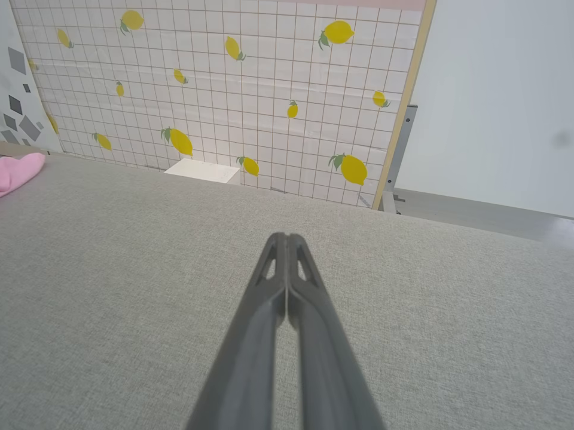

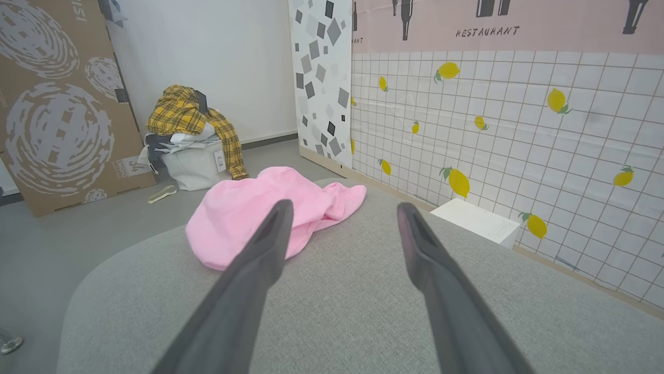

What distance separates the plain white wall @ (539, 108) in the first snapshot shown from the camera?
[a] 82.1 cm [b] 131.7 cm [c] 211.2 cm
[a]
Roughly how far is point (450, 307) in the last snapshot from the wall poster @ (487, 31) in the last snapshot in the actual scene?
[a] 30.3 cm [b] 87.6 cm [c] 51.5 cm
[b]
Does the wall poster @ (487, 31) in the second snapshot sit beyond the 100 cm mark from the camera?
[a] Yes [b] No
[b]
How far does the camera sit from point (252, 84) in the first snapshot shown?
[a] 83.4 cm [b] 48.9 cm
[a]
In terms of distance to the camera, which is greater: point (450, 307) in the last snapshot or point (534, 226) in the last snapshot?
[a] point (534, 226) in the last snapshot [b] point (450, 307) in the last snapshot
[a]
